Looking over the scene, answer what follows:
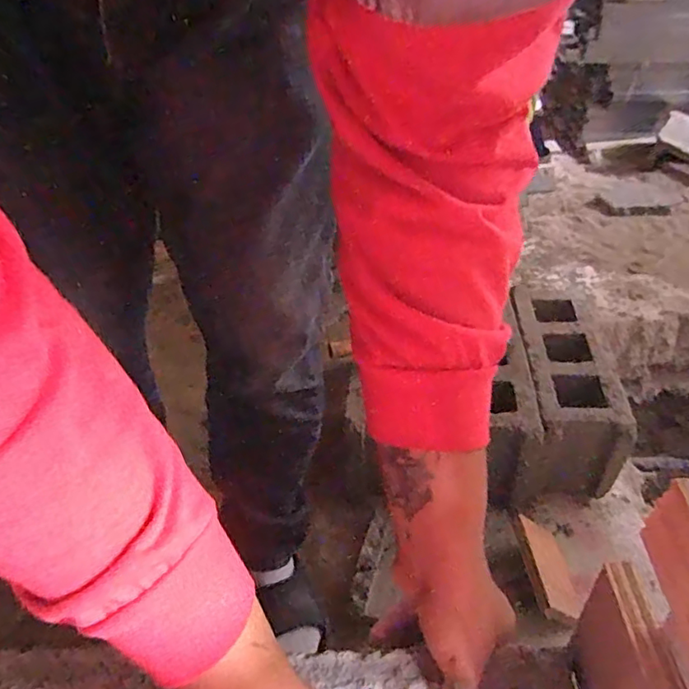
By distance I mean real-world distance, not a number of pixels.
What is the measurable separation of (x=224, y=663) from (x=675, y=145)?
2.28 metres

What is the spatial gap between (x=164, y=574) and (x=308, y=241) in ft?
1.09

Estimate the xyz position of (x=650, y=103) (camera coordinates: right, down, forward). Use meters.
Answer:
(1.088, -0.839, 2.123)

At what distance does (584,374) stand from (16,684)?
0.90 meters

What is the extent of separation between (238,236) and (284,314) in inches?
3.03

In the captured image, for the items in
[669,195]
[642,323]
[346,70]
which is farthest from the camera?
[669,195]

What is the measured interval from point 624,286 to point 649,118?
3.075 feet

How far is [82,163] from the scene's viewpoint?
437mm

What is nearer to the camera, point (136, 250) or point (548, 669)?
point (548, 669)

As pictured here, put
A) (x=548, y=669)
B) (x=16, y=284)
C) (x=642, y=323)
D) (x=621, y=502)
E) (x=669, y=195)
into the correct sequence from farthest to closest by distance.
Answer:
(x=669, y=195) > (x=642, y=323) > (x=621, y=502) > (x=548, y=669) > (x=16, y=284)

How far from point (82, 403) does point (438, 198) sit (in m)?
0.19

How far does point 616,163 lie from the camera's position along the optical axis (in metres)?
2.05

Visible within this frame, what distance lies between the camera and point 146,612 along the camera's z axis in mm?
243

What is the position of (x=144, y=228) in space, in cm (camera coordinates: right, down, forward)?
(-15.4, -8.7, 46.4)

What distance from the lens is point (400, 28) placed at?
268mm

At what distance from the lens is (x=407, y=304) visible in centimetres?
30.6

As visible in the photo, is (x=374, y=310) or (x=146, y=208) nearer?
(x=374, y=310)

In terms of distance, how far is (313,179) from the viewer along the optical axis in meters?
0.49

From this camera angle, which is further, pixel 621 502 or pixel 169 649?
pixel 621 502

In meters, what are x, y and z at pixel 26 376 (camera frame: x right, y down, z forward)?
(-0.127, 0.014, 0.233)

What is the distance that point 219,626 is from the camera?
0.26 m

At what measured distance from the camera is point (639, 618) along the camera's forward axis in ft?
0.97

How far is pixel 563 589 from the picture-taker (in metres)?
0.81
